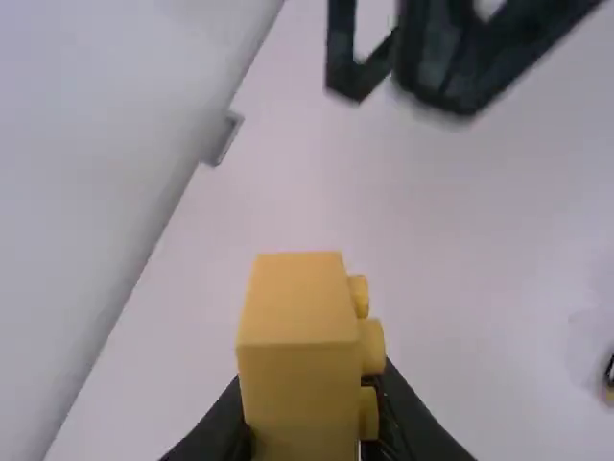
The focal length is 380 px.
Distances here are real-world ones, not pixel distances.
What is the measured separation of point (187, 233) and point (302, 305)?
37.4 cm

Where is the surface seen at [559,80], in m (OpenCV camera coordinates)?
(0.184, -0.116, 0.280)

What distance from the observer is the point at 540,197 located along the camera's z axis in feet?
0.874

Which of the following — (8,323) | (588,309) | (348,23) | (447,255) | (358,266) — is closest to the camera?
(348,23)

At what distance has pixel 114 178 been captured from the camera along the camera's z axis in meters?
0.385

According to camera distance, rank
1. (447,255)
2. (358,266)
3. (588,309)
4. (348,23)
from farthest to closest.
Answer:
(358,266)
(447,255)
(588,309)
(348,23)

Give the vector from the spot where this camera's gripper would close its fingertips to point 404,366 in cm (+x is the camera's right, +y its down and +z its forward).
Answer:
(6.6, 6.4, 18.4)

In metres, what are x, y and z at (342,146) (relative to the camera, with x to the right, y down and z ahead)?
(0.026, -0.082, 0.350)

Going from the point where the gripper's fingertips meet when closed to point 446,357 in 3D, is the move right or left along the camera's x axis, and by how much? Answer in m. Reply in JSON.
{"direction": "right", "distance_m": 0.094}

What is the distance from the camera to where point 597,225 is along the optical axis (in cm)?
24.7

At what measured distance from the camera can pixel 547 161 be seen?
0.885 feet

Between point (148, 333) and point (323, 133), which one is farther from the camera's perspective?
point (148, 333)

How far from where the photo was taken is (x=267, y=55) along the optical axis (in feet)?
1.400

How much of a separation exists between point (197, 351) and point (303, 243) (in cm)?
15.1

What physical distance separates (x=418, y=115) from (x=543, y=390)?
22.7cm

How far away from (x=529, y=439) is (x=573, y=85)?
0.818 feet

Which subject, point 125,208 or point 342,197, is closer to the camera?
point 342,197

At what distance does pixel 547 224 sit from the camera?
0.260 meters

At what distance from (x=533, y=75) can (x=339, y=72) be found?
0.778 feet

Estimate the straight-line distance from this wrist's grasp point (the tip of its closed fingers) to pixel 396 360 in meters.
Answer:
0.206

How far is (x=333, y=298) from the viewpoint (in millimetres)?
66

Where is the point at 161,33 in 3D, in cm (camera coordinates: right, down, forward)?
(-15.0, -19.6, 36.2)

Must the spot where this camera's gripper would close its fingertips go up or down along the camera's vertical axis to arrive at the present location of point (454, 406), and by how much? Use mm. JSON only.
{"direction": "down", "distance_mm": 85}

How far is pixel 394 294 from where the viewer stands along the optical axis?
0.968 feet

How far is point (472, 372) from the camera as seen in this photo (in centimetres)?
25.8

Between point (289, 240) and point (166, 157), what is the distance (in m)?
0.185
